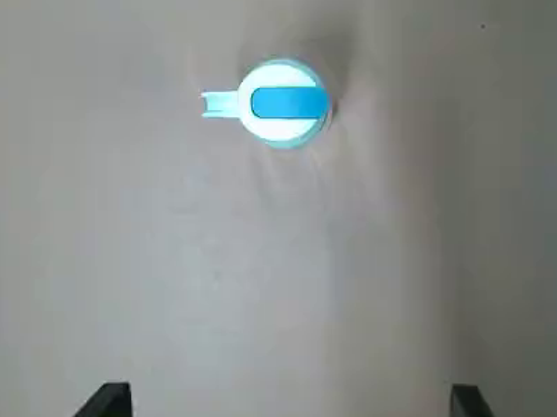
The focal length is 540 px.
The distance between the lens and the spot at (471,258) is 58.5 centimetres.
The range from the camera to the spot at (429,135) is 56.7 centimetres.
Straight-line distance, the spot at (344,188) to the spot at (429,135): 10.7 centimetres.
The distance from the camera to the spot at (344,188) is 58.4 centimetres.
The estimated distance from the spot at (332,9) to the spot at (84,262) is 38.5 centimetres.
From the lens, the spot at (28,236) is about 62.1 centimetres away.
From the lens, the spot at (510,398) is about 60.9 centimetres away.
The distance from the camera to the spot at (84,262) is 62.1 centimetres.
